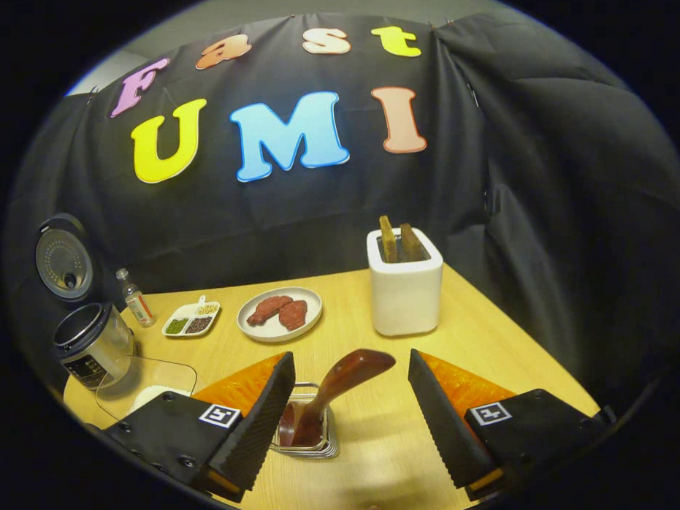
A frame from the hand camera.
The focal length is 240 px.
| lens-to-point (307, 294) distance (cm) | 53.8 |
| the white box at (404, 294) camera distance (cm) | 34.0 |
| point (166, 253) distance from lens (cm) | 65.4 |
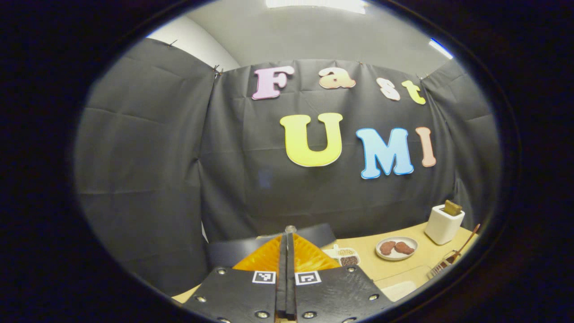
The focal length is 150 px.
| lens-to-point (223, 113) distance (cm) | 90.8 |
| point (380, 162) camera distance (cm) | 70.5 |
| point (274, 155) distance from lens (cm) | 80.5 |
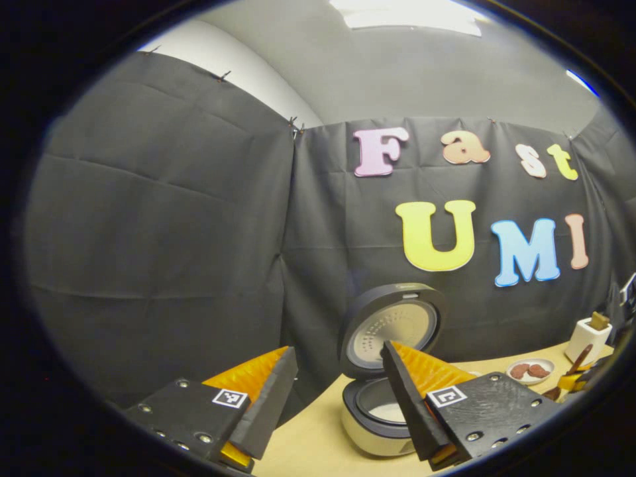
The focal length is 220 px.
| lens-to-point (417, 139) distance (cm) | 96.3 |
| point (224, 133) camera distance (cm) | 81.2 |
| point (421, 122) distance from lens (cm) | 98.6 |
